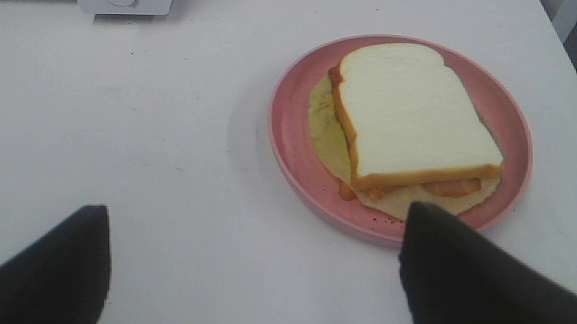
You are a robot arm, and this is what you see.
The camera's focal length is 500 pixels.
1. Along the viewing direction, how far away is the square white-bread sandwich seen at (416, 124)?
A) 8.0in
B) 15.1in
B
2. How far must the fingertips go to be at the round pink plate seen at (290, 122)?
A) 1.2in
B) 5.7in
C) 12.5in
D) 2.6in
C
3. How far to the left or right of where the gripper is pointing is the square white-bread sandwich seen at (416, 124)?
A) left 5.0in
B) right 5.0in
B
